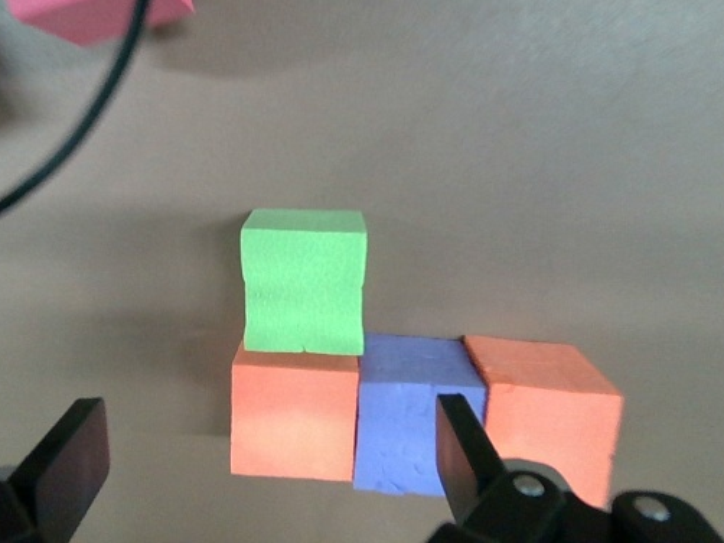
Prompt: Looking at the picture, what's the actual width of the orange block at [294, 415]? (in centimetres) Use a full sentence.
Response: Measured across, the orange block at [294, 415] comes to 6 centimetres.

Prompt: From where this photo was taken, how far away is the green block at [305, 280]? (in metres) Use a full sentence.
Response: The green block at [305, 280] lies at roughly 0.26 metres from the camera.

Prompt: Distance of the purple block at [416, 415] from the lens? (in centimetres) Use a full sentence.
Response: The camera sees the purple block at [416, 415] at a depth of 27 centimetres.

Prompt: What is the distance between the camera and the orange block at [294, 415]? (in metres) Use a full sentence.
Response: The camera sees the orange block at [294, 415] at a depth of 0.27 metres.

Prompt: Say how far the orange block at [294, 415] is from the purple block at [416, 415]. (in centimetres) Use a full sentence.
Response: As the crow flies, the orange block at [294, 415] to the purple block at [416, 415] is 6 centimetres.

